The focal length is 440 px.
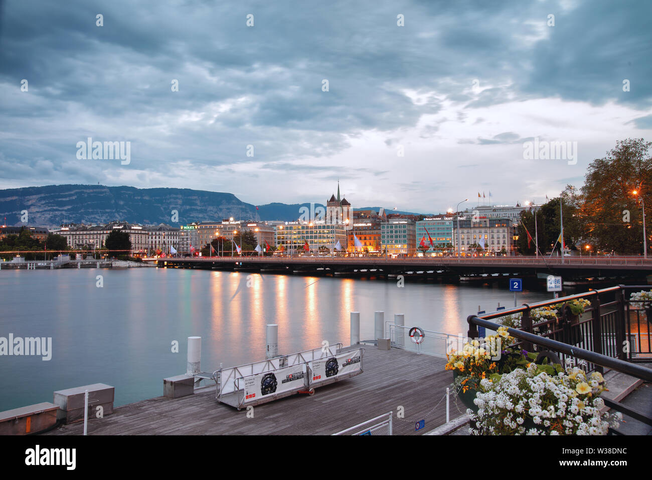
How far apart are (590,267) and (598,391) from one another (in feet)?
224

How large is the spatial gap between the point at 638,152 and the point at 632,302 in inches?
2784

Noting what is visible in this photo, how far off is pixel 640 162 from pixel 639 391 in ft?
242

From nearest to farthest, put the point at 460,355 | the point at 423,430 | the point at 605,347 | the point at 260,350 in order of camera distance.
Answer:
the point at 460,355
the point at 605,347
the point at 423,430
the point at 260,350

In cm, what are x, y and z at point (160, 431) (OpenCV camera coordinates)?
(-402, 465, 1080)

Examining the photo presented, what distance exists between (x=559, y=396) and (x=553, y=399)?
0.11m

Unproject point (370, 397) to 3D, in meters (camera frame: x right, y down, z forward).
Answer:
(1.33, 4.73, 13.29)

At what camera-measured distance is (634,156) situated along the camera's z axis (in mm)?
65812

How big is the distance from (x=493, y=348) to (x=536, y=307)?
1.41 metres

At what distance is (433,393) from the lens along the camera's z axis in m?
13.4

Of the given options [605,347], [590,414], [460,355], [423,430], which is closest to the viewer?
[590,414]

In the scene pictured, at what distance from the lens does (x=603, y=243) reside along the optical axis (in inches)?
2753

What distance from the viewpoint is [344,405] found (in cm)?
1259

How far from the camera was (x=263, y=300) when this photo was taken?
68812 millimetres

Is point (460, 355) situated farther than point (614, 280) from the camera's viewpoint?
No

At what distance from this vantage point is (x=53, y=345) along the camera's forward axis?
36062 millimetres

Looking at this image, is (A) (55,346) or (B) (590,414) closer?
(B) (590,414)

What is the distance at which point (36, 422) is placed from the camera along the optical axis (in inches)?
412

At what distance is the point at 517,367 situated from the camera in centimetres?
553

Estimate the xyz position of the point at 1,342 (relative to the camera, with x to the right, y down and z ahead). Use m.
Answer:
(-27.71, 8.76, 37.91)

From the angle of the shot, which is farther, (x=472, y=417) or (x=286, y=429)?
(x=286, y=429)

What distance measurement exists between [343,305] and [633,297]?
52.5 meters
